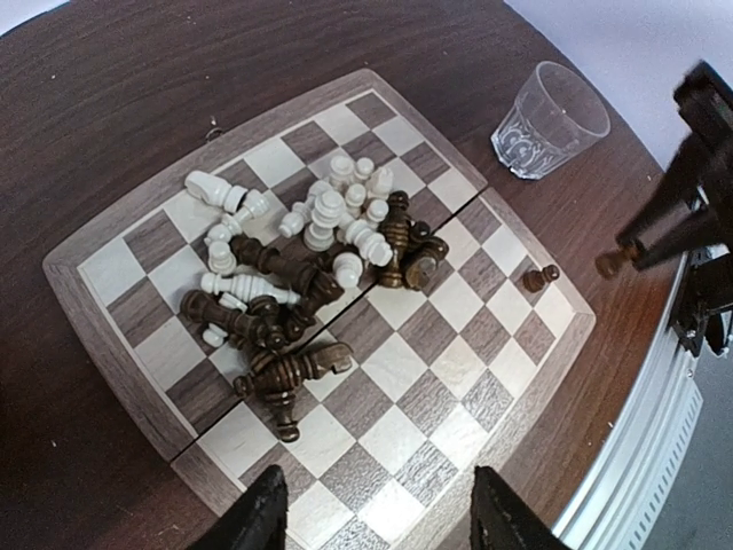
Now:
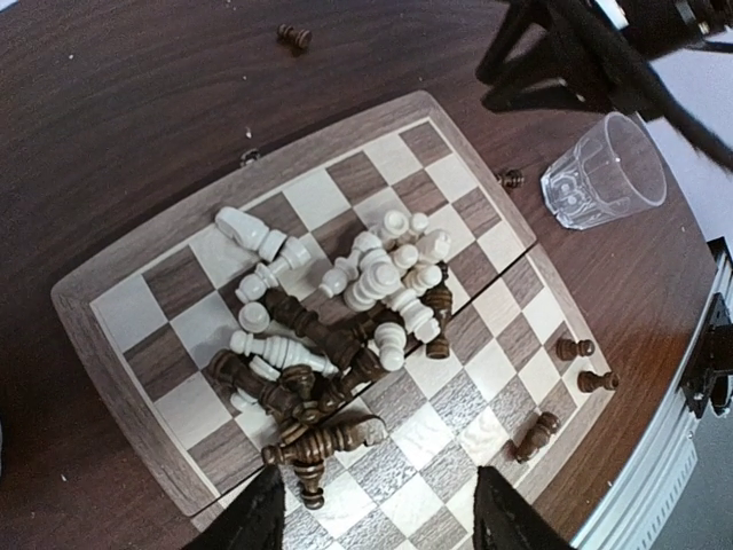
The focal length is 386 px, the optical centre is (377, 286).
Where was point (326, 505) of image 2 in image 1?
[303, 438]
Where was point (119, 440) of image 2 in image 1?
[104, 397]
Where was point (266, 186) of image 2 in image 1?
[229, 155]
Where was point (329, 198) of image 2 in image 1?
[285, 161]
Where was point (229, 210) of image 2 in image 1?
[196, 173]
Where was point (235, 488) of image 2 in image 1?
[212, 427]
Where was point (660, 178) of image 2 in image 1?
[602, 113]
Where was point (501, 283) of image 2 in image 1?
[456, 222]
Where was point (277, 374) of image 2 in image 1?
[245, 307]
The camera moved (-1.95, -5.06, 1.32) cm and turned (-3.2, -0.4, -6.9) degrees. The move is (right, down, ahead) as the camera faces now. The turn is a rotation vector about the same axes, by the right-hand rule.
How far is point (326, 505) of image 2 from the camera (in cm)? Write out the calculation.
Same point in image 1: (303, 438)
Lens distortion: too large to triangulate
Depth by eye: about 18.3 cm
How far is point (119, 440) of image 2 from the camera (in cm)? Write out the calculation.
Same point in image 1: (104, 397)
Lens distortion: too large to triangulate
Depth by eye: about 17.5 cm
